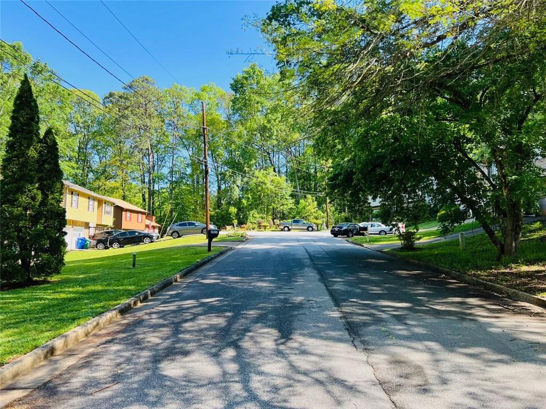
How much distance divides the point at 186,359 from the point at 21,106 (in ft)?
30.7

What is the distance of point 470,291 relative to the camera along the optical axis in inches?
314

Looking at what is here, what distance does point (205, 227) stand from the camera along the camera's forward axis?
35844 millimetres

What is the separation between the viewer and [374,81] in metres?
8.03

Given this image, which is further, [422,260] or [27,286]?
[422,260]

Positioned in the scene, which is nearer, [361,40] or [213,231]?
[361,40]

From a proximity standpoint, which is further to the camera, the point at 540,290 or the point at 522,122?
the point at 522,122

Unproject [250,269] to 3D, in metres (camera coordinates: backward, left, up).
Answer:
(-11.43, 0.71, -2.09)

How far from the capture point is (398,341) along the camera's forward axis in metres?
4.61

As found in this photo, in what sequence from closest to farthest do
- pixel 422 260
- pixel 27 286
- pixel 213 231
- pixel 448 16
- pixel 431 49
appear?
pixel 448 16, pixel 431 49, pixel 27 286, pixel 422 260, pixel 213 231

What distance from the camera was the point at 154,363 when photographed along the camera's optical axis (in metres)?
4.06

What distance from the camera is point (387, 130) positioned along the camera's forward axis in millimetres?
10062

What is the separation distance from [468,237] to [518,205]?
835 cm

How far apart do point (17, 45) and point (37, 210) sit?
1244 inches

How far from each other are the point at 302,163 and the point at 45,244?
54071 millimetres

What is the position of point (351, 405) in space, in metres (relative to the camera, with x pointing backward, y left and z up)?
(-3.04, -0.67, -1.71)

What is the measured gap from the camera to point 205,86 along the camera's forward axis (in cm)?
5322

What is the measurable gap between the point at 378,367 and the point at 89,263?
1498cm

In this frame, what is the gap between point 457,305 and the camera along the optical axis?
6.63 m

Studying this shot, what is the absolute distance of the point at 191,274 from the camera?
36.3ft

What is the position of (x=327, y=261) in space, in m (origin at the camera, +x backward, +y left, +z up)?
(-13.66, -2.09, -2.17)

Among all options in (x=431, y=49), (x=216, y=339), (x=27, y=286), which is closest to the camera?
(x=216, y=339)

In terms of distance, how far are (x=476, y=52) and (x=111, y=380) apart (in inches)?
343
